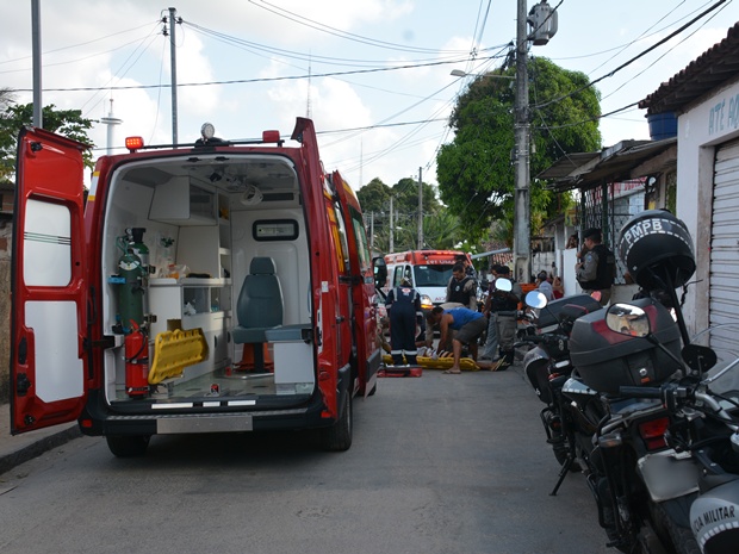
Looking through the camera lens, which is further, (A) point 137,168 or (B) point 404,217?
(B) point 404,217

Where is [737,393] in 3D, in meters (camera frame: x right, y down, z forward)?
(1.45, 0.46, 2.98)

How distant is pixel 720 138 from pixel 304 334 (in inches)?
207

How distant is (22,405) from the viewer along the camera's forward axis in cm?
543

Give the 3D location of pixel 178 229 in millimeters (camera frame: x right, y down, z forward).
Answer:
(-2211, -551, 8719)

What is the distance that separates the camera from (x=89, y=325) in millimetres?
6105

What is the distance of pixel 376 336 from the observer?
29.4ft

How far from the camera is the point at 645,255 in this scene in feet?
13.6

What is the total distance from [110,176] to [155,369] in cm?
173

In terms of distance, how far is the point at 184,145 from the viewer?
6309 millimetres

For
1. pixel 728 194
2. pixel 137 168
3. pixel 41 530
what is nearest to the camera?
pixel 41 530

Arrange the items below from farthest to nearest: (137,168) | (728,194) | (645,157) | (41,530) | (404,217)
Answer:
1. (404,217)
2. (645,157)
3. (728,194)
4. (137,168)
5. (41,530)

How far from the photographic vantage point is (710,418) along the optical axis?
298 centimetres

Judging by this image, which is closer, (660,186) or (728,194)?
(728,194)

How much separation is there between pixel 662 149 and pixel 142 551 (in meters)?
9.20

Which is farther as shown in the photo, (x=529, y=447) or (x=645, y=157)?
(x=645, y=157)

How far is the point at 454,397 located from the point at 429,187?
57456mm

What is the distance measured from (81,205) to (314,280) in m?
1.94

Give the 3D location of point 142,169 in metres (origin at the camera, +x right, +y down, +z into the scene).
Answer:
(-2.13, -1.01, 7.09)

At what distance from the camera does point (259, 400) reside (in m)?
6.16

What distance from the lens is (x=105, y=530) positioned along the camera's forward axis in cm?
480

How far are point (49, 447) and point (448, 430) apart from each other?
3915 mm

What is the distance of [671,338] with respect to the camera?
347 cm
